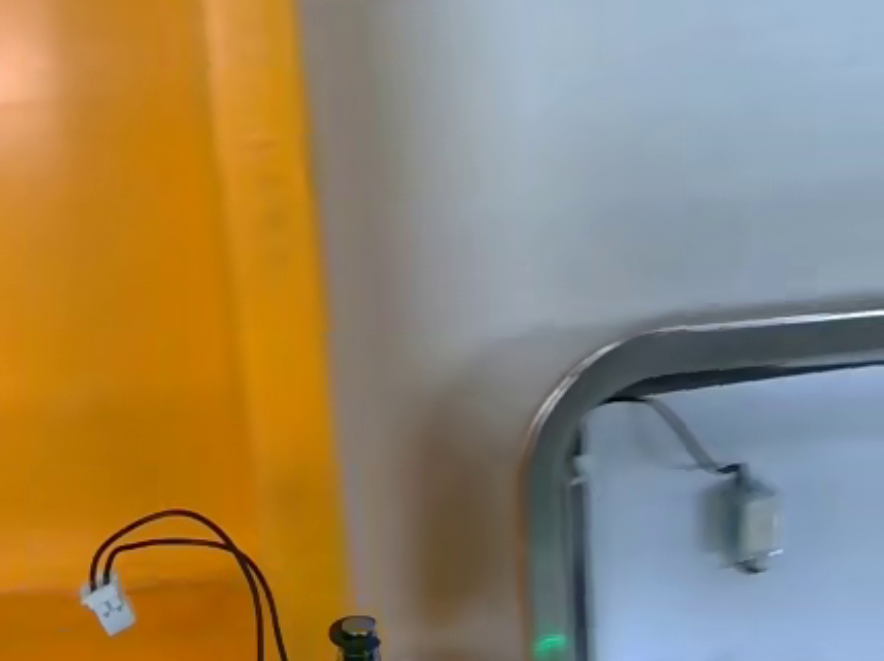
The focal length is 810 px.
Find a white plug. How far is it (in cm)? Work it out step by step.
Position in the image: (112, 608)
Edge pixels: (98, 587), (119, 632)
Span in pixels = sqrt((119 - 98)^2 + (632 - 587)^2) = 50 px
Physical span ≈ 1.4 cm
Distance = focal length * physical span / span in pixels = 810 * 1.4 / 50 = 22.7 cm
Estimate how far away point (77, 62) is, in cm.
20.2
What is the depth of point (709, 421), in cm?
23.3
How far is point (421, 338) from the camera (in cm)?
22.5
